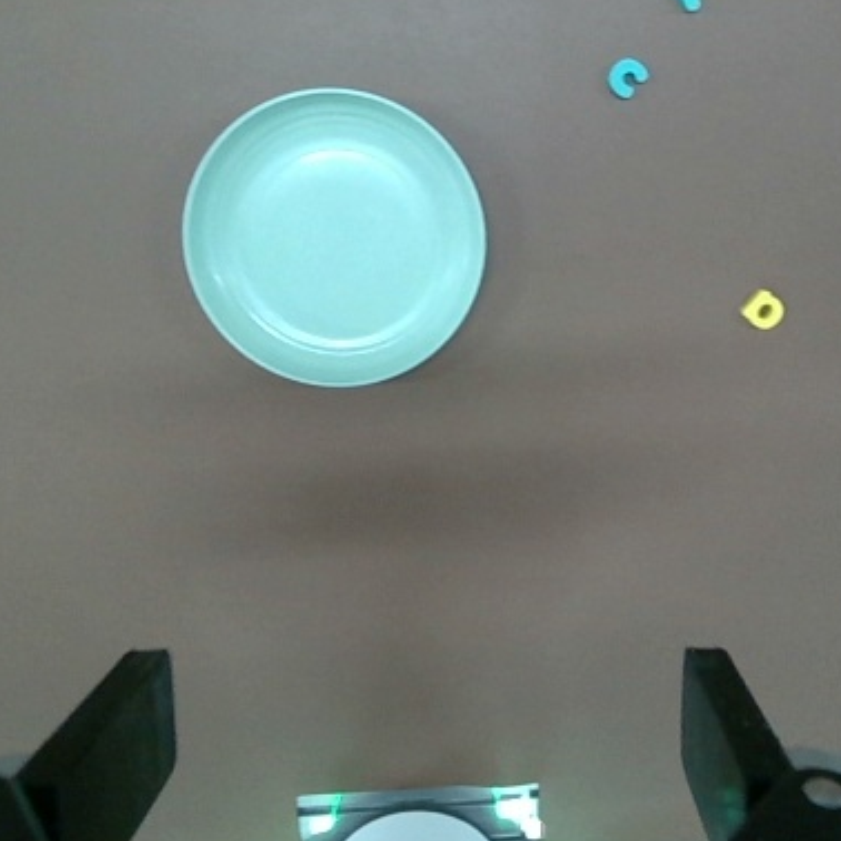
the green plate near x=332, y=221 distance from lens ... 58.5 cm
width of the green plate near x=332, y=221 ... 19.7 cm
